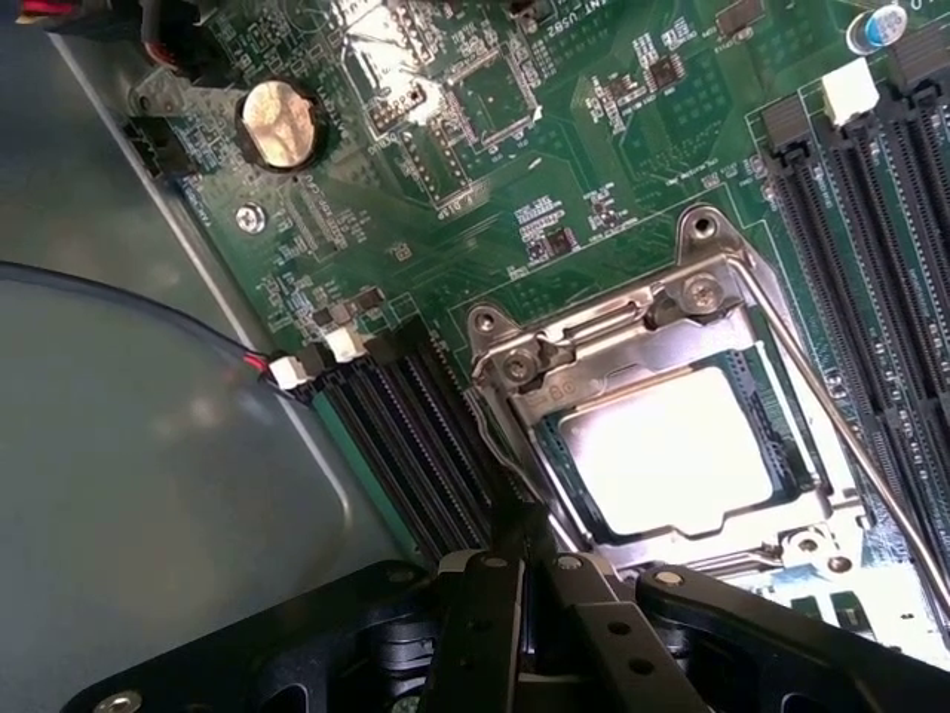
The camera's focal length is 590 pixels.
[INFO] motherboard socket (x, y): <671, 340>
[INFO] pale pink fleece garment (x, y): pale pink fleece garment not visible
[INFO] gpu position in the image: no gpu in this image
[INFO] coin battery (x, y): <278, 122>
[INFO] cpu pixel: <683, 449>
